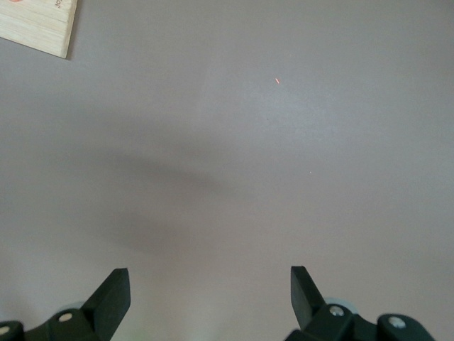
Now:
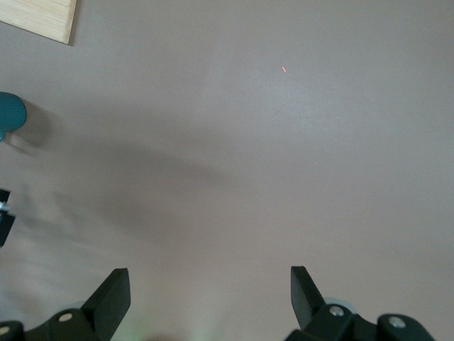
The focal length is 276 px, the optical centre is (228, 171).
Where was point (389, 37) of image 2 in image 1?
[379, 48]
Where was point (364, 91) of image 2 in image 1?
[357, 101]
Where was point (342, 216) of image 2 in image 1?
[338, 224]
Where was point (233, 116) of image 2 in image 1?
[228, 127]
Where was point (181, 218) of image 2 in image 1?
[178, 228]
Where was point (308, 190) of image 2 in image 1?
[304, 199]
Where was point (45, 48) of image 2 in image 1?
[43, 62]
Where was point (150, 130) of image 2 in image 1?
[147, 141]
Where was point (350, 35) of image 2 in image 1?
[341, 47]
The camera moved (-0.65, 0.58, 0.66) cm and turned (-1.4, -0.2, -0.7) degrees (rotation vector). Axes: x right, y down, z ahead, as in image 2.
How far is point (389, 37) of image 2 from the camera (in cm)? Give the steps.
Same point in image 1: (379, 48)
Lens distortion: small
Corrected for the turn = (379, 48) rotated by (1.4, 0.2, 0.7) degrees = (384, 41)
Shift in x = 384 - 389 = -5 px, too small to triangulate
Depth: about 49.9 cm
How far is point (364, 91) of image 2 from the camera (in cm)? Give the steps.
Same point in image 1: (357, 101)
Lens distortion: small
Corrected for the turn = (357, 101) rotated by (1.4, 0.2, 0.7) degrees = (360, 95)
Shift in x = 360 - 364 = -4 px, too small to triangulate
Depth: about 52.2 cm
